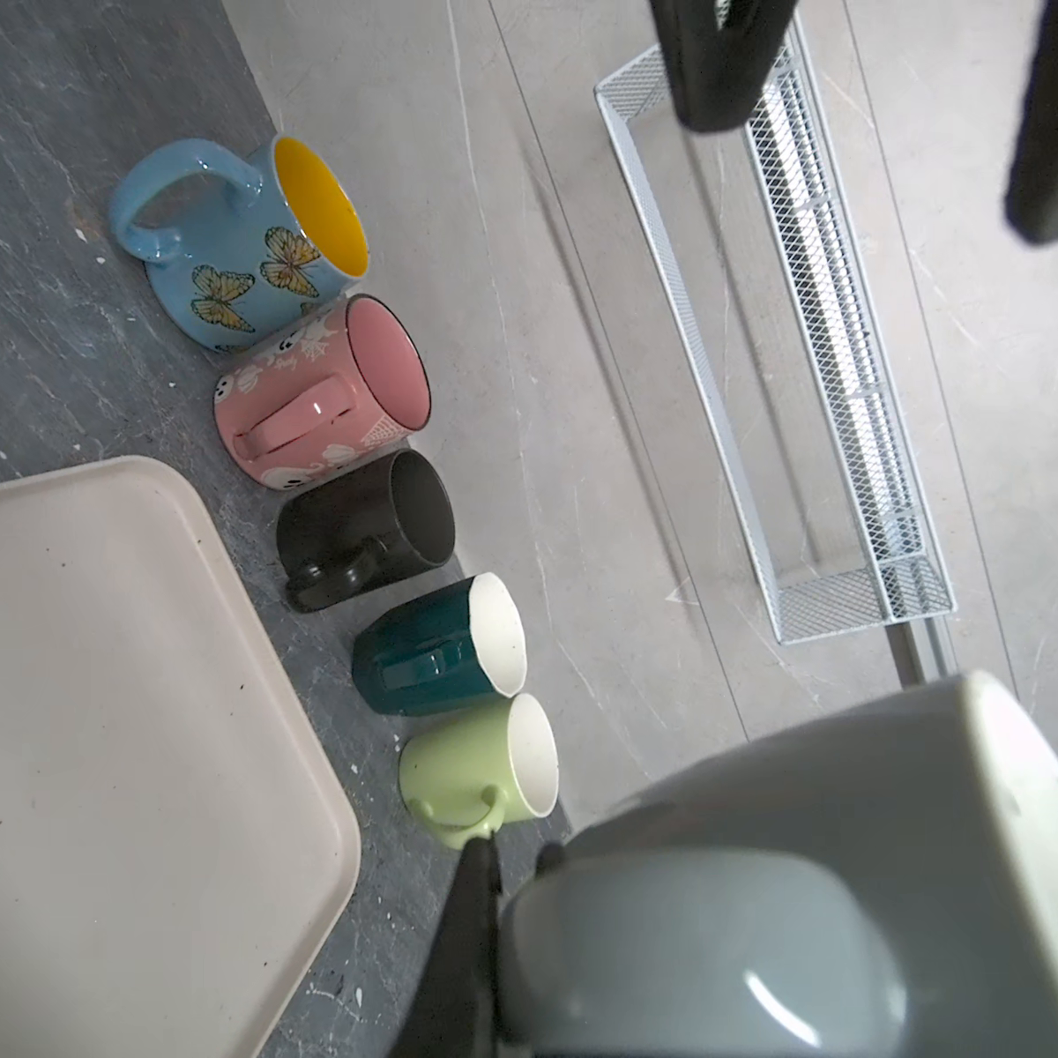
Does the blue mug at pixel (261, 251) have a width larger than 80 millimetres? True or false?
True.
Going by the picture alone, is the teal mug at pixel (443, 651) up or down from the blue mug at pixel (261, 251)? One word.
down
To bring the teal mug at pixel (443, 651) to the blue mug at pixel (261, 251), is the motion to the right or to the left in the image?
left
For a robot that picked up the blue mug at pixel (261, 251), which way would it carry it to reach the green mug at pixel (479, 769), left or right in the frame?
right
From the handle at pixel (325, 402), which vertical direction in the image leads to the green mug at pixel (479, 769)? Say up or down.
down
